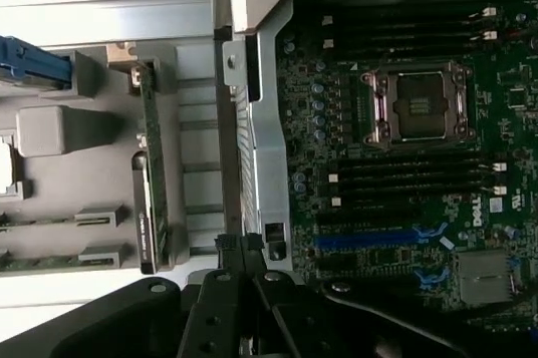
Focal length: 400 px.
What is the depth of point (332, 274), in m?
0.358
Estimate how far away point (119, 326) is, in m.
0.086
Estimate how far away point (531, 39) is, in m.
0.353
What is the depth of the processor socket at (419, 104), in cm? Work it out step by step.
True size: about 8.5 cm
Endpoints: (373, 107), (466, 102)
Size in the image = sqrt((466 - 373)^2 + (107 - 102)^2) = 93 px
Depth = focal length * true size / size in the image = 400 * 8.5 / 93 = 36.6 cm
